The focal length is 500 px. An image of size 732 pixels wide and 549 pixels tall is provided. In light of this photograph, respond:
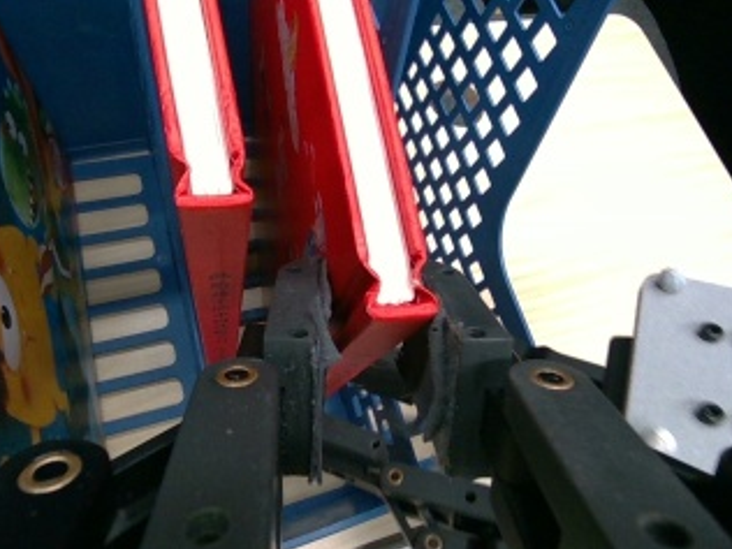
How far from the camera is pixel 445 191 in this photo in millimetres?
330

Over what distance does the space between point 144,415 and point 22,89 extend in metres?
0.18

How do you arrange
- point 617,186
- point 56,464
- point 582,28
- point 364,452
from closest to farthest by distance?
1. point 56,464
2. point 364,452
3. point 582,28
4. point 617,186

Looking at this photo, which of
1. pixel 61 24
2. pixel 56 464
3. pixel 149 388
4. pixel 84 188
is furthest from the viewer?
pixel 84 188

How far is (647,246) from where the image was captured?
434 millimetres

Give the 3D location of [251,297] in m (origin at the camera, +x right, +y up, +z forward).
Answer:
(-0.072, -0.014, 0.307)

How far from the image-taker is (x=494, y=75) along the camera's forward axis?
0.838 feet

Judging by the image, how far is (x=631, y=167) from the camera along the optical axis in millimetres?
462

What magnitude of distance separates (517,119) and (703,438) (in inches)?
6.94

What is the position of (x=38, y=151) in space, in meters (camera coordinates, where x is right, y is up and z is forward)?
(-0.170, 0.064, 0.244)

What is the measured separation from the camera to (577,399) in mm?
69

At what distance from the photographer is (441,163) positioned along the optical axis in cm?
31.3

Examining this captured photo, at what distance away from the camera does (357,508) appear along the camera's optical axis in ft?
0.96

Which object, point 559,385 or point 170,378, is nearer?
point 559,385

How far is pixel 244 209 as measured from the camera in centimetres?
7.6

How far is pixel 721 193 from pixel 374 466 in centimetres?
46.7

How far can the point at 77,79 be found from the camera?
0.861 feet

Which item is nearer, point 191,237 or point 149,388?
point 191,237

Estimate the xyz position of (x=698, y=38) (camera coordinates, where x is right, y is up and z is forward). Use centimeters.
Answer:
(68.0, 48.7, 109.0)

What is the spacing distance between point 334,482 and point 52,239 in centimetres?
20.7

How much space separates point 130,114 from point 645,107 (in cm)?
45.7

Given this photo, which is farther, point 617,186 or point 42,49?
point 617,186

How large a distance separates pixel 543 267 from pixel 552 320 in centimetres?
4.2
